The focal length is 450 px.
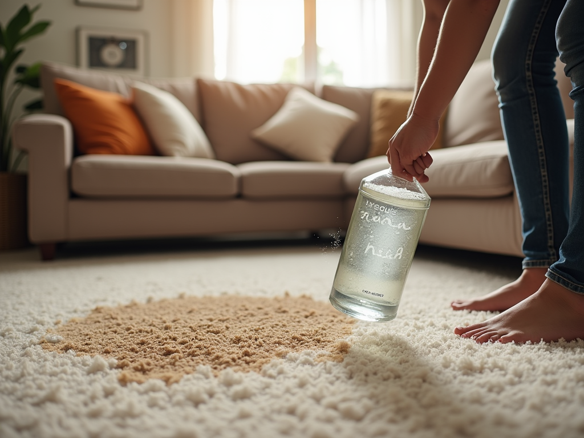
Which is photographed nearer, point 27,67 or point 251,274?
point 251,274

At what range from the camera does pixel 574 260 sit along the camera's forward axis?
0.71 meters

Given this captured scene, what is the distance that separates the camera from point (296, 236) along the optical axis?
280 centimetres

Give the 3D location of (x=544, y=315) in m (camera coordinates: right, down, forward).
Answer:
(0.42, 0.16, 0.75)

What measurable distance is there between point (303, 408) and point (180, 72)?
11.0 ft

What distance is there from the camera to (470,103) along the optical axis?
2.10 meters

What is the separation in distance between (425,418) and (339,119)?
2240 millimetres

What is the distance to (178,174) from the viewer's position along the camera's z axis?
195cm

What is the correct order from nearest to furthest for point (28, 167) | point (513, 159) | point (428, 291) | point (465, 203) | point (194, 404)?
point (194, 404)
point (513, 159)
point (428, 291)
point (465, 203)
point (28, 167)

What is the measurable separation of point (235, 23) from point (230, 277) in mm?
2693

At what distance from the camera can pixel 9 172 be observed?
2166mm

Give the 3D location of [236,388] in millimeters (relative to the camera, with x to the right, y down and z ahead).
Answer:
(-68, 210, 561)

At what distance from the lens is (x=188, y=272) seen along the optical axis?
151cm

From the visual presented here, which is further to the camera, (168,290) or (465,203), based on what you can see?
(465,203)

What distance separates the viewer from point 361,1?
12.2 ft

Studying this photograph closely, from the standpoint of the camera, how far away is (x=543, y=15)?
2.84 ft

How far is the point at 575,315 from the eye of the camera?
728mm

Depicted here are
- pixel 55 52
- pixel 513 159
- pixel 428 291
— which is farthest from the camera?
pixel 55 52

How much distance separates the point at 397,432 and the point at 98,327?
2.00ft

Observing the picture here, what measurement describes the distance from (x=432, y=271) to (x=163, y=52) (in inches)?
110

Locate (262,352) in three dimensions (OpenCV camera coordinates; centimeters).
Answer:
(-5, 21, 70)
